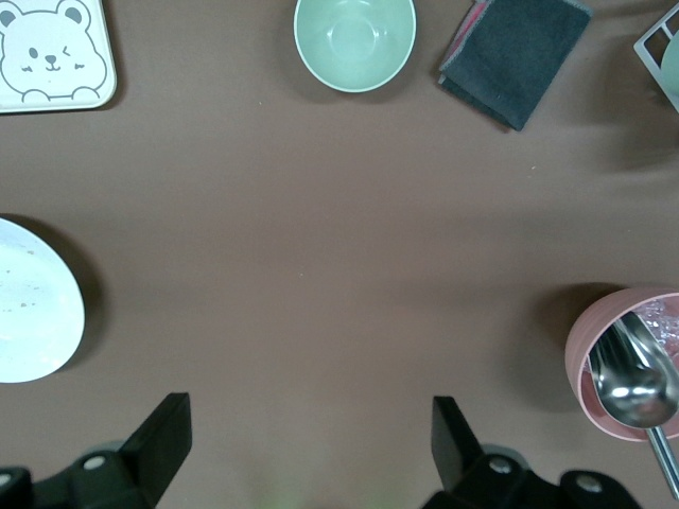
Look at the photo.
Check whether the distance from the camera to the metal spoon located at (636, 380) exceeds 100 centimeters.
no
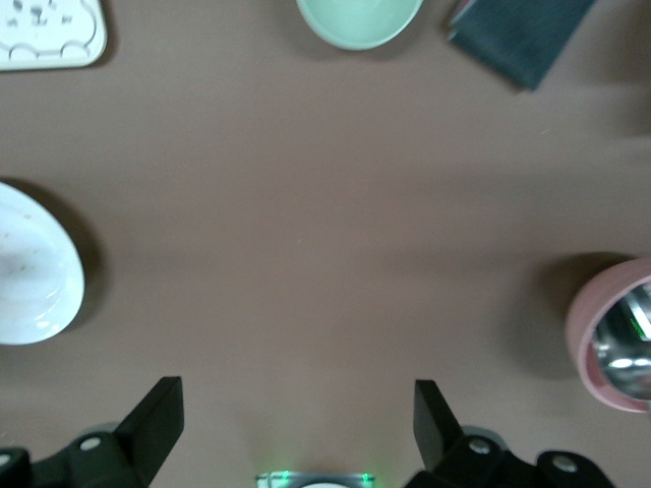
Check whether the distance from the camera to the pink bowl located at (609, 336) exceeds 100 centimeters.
no
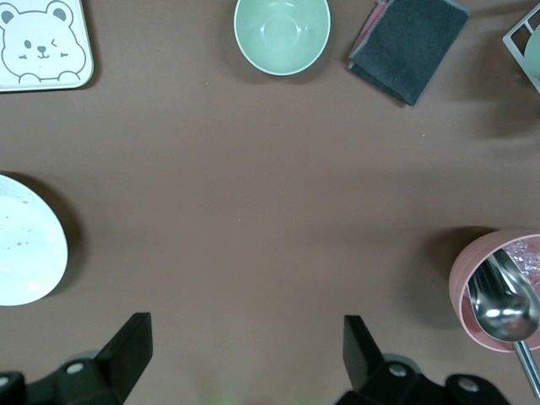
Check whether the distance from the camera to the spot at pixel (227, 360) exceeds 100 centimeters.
no
